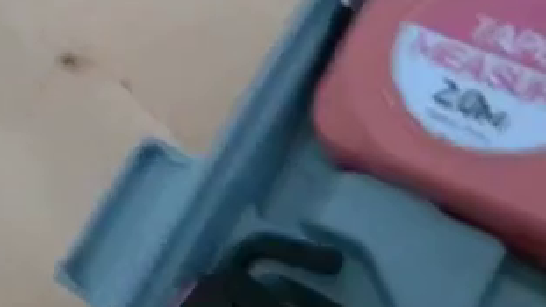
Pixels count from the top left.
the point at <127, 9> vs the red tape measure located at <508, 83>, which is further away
point at <127, 9>

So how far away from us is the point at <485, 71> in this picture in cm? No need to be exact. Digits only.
11

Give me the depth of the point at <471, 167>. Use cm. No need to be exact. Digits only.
11

